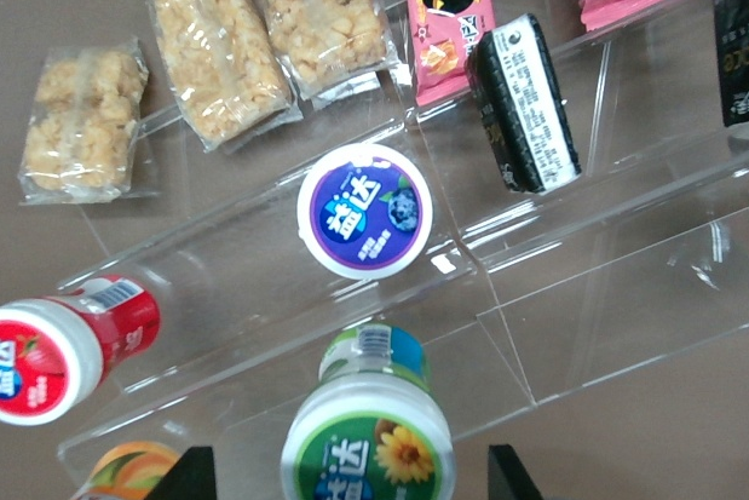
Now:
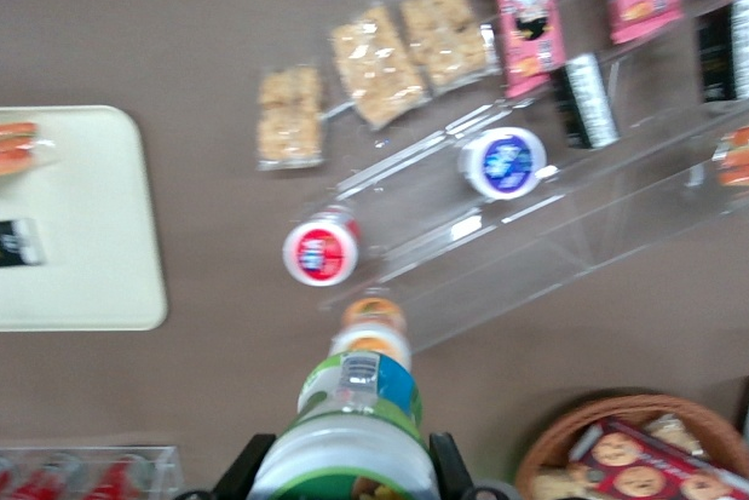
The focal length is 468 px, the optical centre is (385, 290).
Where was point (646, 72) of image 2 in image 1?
[634, 83]
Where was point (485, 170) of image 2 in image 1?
[325, 223]
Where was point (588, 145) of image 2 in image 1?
[534, 186]
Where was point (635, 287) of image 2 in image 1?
[618, 397]
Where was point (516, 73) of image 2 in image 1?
[426, 67]
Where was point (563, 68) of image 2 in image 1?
[486, 42]
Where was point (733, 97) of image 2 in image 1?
out of view
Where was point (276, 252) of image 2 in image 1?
hidden
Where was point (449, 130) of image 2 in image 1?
hidden
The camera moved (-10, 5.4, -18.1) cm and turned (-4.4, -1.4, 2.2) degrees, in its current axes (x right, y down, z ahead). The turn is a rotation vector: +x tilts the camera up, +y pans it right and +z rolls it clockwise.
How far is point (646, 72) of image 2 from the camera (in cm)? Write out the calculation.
In image 1: (634, 83)
Lens distortion: small
Without the rotation = (634, 83) rotated by (4.4, 1.4, -2.2) degrees = (650, 25)
Shift in y = 25 - 72 = -47 px
Pixels from centre = 25 - 290 = -265 px
Depth = (focal length * move down - pixels from centre * move ahead) / shift = (468 * 5.4 - (-265) * (-18.1)) / (-47) = (2527.2 - 4796.5) / (-47) = -2269.3 / (-47) = 48.3 cm
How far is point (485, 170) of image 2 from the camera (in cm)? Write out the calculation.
In image 1: (325, 223)
Lens distortion: small
Without the rotation = (325, 223) rotated by (4.4, 1.4, -2.2) degrees = (333, 188)
Shift in x = 333 - 485 = -152 px
Pixels from centre = 333 - 385 = -52 px
Depth = (focal length * move right - pixels from centre * move ahead) / shift = (468 * (-10) - (-52) * (-18.1)) / (-152) = (-4680 - 941.2) / (-152) = -5621.2 / (-152) = 37.0 cm
